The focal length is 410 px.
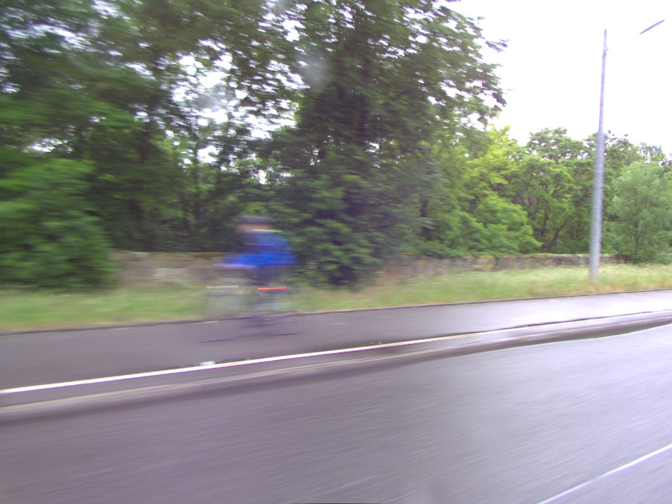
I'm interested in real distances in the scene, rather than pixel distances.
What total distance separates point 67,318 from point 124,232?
6831 millimetres

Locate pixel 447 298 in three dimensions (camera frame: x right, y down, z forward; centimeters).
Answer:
(284, 113, 1044)

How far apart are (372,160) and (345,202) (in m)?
1.37

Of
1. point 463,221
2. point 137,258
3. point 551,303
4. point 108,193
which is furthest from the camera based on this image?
point 463,221

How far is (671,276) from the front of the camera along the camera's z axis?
56.6 ft

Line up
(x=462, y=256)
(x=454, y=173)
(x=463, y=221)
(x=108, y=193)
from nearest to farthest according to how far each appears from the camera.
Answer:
(x=108, y=193)
(x=462, y=256)
(x=463, y=221)
(x=454, y=173)

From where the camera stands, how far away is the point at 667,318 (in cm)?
963

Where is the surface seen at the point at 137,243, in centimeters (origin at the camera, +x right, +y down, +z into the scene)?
(-634, -25, 1332)

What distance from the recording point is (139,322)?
265 inches

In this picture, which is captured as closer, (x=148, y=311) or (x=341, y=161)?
(x=148, y=311)

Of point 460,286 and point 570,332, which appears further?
point 460,286

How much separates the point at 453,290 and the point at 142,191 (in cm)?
960

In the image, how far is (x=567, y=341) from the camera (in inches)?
279

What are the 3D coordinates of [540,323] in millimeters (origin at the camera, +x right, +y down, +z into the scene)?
(4097, 1368, 8231)

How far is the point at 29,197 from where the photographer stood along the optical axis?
362 inches

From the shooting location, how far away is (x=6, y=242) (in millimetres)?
9061

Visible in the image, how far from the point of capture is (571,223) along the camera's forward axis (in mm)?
40178

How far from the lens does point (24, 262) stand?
8.40m

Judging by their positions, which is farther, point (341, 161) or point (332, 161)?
point (341, 161)

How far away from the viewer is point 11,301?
674cm

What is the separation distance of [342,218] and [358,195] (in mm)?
840

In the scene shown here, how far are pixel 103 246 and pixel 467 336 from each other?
8619 millimetres

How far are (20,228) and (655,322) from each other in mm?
14563
